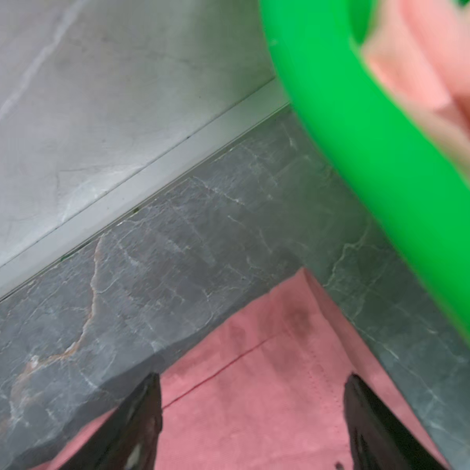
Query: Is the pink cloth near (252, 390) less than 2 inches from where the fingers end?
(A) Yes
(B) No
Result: A
